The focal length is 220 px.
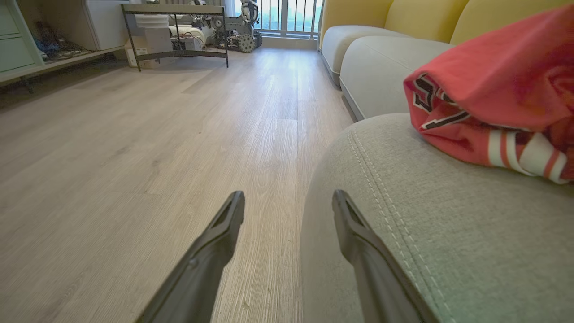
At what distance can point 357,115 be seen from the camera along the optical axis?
1003 millimetres

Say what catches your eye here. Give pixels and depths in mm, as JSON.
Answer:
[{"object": "wooden floor", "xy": [134, 156], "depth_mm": 796}, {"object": "seat", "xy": [404, 224], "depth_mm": 138}]

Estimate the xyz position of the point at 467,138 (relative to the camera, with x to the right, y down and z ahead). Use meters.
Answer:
(0.126, -0.016, 0.152)

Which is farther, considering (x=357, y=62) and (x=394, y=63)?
(x=357, y=62)

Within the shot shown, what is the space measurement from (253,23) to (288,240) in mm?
2967

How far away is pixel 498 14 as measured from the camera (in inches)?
36.85

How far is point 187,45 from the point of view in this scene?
231.7 cm

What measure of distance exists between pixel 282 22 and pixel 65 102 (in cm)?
291.8

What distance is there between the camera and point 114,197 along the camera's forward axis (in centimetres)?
62.5

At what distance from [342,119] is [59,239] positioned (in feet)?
3.632

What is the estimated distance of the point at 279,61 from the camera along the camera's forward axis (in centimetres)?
236.4

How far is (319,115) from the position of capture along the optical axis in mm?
1164

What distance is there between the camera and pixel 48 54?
133.5cm

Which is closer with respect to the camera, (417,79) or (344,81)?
(417,79)

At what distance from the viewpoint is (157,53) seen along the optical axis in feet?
5.971

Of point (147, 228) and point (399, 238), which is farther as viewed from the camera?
point (147, 228)

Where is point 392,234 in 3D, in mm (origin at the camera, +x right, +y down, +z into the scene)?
(66, 45, 138)

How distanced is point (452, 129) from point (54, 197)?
3.003ft
